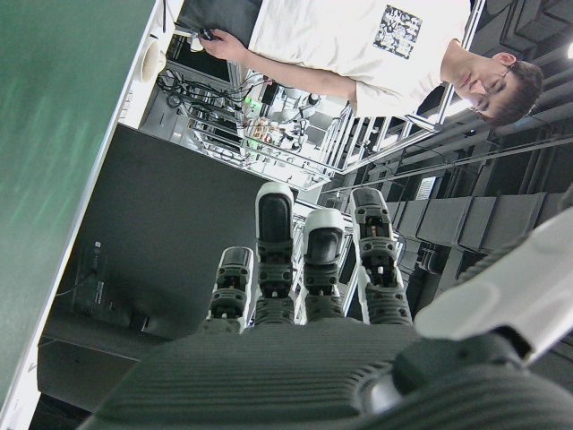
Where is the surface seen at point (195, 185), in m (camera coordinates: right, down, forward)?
(-0.124, -0.043, 0.559)

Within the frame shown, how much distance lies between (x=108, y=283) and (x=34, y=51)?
0.522m

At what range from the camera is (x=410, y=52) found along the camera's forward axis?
1365 millimetres

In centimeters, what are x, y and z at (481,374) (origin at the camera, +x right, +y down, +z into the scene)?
(3.9, 3.1, 8.3)

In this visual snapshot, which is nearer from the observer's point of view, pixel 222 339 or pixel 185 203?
pixel 222 339

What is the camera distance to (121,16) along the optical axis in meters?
0.190

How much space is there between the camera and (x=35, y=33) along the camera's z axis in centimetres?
15.9

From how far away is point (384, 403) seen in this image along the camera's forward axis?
0.095 meters

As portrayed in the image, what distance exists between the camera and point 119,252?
0.604 m

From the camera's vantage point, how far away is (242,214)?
567 millimetres

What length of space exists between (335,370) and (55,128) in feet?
0.500

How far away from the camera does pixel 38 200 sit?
182mm

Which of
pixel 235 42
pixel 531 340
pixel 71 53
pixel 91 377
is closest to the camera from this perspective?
pixel 531 340

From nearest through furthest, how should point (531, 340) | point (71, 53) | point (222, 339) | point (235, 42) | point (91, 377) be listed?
point (531, 340)
point (222, 339)
point (71, 53)
point (91, 377)
point (235, 42)

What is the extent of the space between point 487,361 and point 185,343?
0.080 meters

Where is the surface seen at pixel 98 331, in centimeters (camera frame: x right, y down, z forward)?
(-26.1, 15.7, 57.1)

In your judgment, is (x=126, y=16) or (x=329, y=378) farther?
(x=126, y=16)

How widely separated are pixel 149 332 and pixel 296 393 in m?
0.603

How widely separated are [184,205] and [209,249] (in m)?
0.071

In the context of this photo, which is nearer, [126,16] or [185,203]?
[126,16]

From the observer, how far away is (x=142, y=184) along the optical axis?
1.849 ft

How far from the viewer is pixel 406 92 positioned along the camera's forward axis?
1415 millimetres

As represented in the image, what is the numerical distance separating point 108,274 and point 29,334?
0.432 metres
